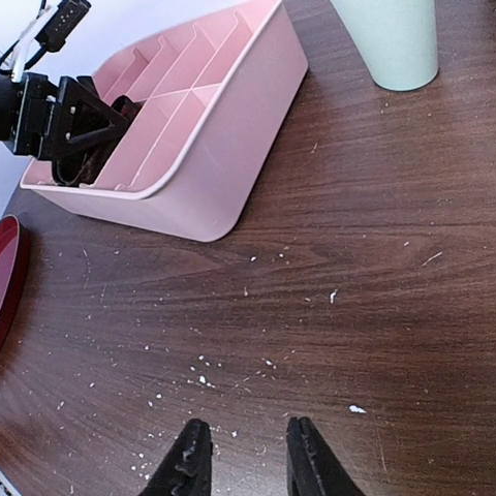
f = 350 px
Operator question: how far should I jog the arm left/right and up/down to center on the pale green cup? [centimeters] 10.1 cm right, 14.5 cm up
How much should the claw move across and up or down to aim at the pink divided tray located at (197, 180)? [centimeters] 3.0 cm left, 3.9 cm up
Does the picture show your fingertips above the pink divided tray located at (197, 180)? no
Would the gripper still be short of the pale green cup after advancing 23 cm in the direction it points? no
